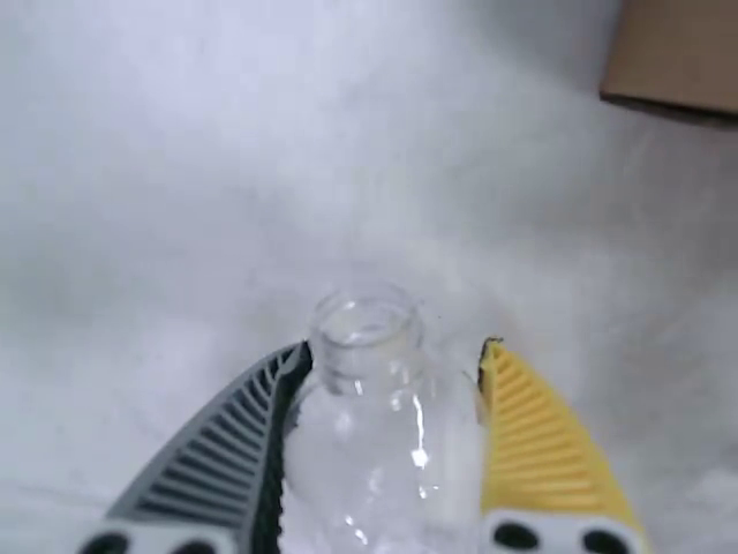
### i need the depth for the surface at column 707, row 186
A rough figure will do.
That's 13 centimetres.

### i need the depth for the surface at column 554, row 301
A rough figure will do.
14 centimetres.

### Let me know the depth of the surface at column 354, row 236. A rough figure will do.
About 14 centimetres from the camera.

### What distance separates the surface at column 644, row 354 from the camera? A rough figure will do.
Roughly 15 centimetres from the viewpoint.

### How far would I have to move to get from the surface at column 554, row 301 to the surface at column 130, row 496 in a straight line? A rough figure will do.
11 centimetres

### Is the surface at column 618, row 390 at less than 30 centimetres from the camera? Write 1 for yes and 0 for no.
1

